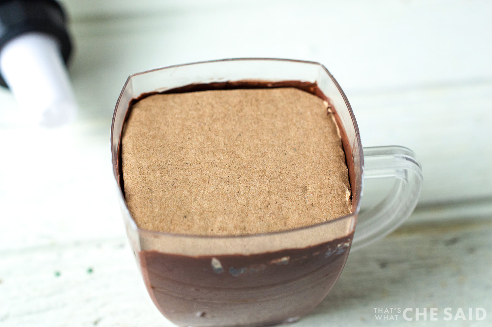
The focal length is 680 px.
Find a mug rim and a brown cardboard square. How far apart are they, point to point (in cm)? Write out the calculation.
Mug rim: pixel (253, 234), depth ≈ 13.9 cm
Brown cardboard square: pixel (234, 163), depth ≈ 15.5 cm
Difference in the image plane ≈ 1.5 cm
Depth difference = 15.5 - 13.9 = 1.6 cm
Distance = sqrt(difference in the image plane^2 + depth difference^2) = sqrt(1.5^2 + 1.6^2) = 2.2 cm
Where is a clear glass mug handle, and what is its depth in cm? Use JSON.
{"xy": [396, 197], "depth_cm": 16.9}
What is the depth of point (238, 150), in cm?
15.8
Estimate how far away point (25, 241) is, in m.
0.196
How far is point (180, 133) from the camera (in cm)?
16.1
